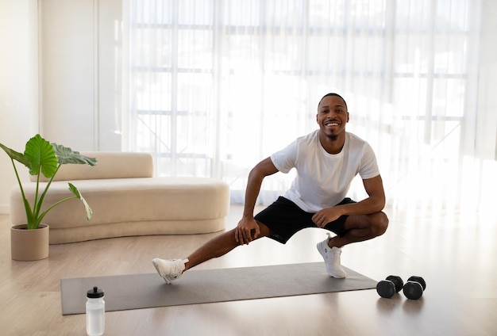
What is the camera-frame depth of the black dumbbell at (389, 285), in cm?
281.2
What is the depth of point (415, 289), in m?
2.79
